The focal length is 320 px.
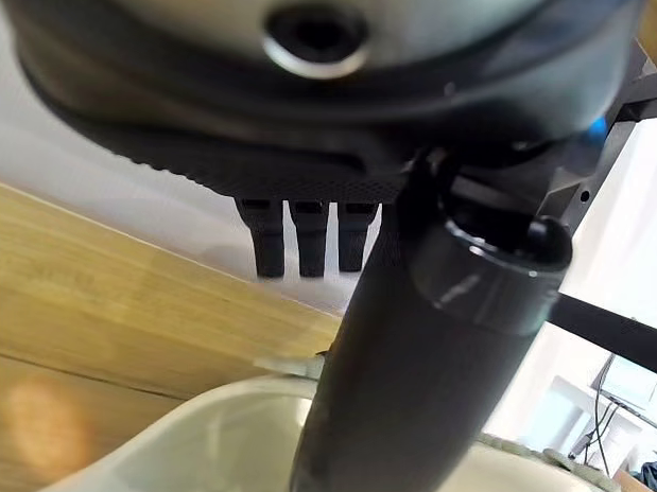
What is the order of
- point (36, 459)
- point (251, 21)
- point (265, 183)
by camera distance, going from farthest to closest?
point (36, 459), point (265, 183), point (251, 21)

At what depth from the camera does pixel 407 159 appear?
60 mm

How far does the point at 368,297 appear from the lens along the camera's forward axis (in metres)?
0.072

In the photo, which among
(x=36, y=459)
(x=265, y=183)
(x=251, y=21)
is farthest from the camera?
(x=36, y=459)

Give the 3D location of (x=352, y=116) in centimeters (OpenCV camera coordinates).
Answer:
(0.4, -2.1, 5.2)

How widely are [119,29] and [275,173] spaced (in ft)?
0.099

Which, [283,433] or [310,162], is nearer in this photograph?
[310,162]

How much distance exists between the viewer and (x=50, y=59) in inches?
1.91

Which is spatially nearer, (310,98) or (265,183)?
(310,98)

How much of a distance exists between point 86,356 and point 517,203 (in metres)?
0.202

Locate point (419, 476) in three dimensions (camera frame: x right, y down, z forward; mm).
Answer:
(25, 64, 85)

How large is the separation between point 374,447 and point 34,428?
0.158 meters

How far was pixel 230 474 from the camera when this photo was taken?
15.2 centimetres

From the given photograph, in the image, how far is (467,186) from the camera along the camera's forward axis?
0.060m

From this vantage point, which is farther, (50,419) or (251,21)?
(50,419)

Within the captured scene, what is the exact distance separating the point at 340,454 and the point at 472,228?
7.3cm

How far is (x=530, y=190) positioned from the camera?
6.1 cm

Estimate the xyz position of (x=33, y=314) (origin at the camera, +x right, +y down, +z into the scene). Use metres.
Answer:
(-0.142, 0.033, 0.163)

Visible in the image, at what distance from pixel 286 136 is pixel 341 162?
0.45 inches

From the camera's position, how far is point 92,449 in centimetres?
15.4

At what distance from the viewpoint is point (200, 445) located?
0.141m

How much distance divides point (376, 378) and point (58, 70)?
0.078 metres

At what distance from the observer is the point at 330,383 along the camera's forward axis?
8.7cm
